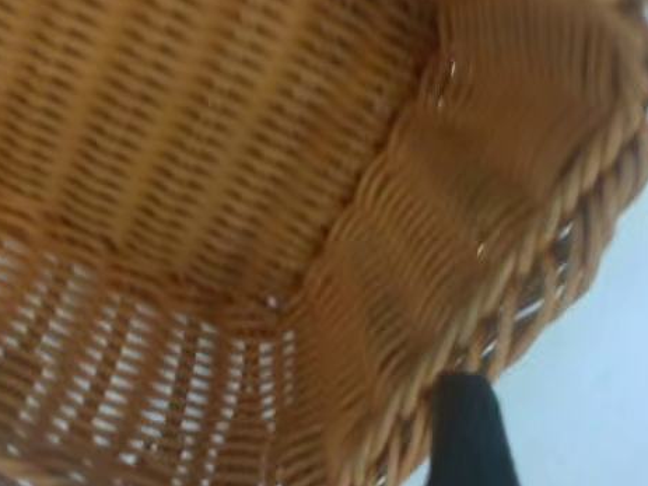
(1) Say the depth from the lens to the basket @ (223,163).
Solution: 0.265 m
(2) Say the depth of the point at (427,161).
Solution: 0.236 m
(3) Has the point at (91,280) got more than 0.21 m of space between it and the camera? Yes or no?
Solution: yes
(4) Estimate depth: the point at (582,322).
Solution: 0.295 m
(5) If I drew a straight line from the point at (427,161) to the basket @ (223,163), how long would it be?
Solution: 0.067 m
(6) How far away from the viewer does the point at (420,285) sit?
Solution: 0.215 m
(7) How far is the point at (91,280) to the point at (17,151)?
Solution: 0.047 m
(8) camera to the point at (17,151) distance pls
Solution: 0.272 m
